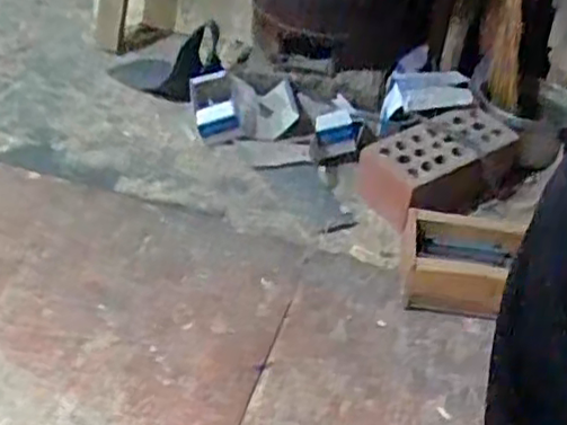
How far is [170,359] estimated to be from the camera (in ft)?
2.76

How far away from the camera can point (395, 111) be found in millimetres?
1106

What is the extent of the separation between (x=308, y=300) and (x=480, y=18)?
1.713 feet

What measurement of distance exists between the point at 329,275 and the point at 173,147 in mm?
358

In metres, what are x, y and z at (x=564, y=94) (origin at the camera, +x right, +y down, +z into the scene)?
(0.449, -0.189, 1.161)

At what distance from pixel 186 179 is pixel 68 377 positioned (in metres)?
0.39

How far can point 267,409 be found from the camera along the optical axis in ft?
2.58

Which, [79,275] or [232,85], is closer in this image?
[79,275]

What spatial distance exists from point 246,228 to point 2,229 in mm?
321

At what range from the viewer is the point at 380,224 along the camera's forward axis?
3.435 feet

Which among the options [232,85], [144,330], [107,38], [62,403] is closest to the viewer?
[62,403]

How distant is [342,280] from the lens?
953 millimetres

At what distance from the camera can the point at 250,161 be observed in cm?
113.8

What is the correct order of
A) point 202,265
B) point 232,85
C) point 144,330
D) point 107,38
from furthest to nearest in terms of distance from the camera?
point 107,38 → point 232,85 → point 202,265 → point 144,330

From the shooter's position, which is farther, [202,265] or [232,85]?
[232,85]

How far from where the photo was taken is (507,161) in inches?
42.27

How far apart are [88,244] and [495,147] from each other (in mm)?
585

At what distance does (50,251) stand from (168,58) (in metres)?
0.54

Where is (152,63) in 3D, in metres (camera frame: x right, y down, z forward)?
(-0.233, -0.265, 1.377)

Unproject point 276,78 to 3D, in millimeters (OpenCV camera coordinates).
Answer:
(-9, -219, 1237)

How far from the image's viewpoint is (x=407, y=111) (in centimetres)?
109.5

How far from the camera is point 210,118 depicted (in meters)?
1.15

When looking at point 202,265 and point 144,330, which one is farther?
point 202,265
